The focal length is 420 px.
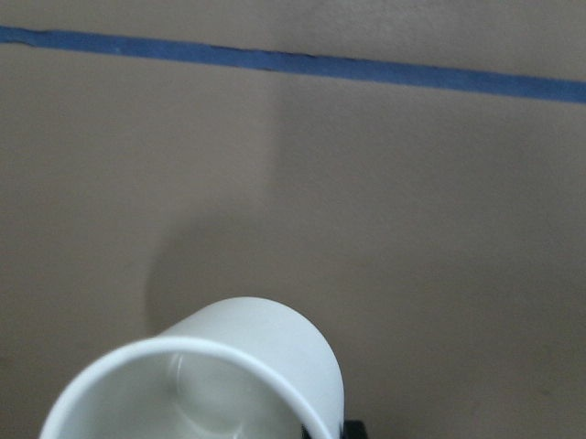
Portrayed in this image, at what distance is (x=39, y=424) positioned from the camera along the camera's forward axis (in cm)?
22.1

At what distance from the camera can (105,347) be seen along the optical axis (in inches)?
8.58

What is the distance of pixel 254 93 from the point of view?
0.210 metres

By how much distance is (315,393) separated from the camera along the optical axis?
165 mm

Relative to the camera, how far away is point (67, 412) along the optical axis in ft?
0.498

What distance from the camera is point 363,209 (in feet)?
0.672

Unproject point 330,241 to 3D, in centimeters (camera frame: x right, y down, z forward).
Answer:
(1.8, 1.2, 20.6)

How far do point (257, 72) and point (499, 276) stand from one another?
152 mm

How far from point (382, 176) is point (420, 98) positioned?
1.63 inches

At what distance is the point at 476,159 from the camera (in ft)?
0.655

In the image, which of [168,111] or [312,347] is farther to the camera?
[168,111]

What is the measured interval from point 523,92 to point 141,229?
0.644ft

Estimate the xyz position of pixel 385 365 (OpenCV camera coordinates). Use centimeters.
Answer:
(4.4, 7.1, 20.4)

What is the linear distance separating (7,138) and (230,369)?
0.550 ft

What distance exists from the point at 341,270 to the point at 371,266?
0.015 metres

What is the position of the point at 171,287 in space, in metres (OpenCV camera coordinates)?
(-0.062, 0.035, 0.214)

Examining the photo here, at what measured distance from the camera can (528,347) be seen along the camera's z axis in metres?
0.197

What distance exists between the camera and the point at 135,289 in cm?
21.6

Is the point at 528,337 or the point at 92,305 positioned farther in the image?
the point at 92,305
